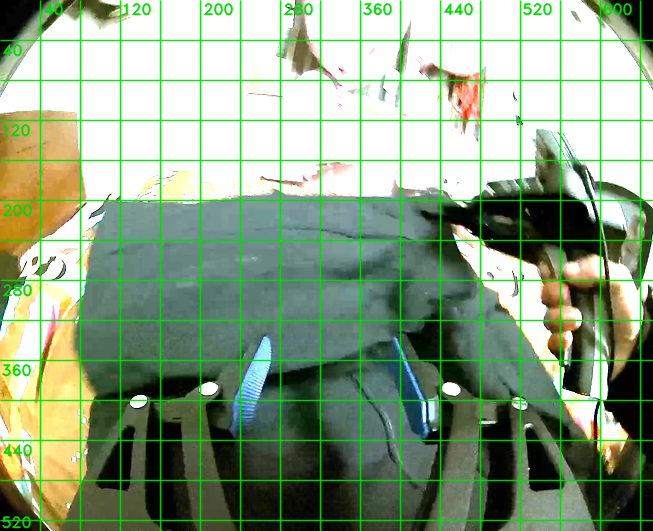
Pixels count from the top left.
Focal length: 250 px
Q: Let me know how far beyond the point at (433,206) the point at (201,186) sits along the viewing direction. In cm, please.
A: ~52.7cm
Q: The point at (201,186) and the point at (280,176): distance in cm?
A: ~45.5cm
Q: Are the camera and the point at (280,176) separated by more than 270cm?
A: no
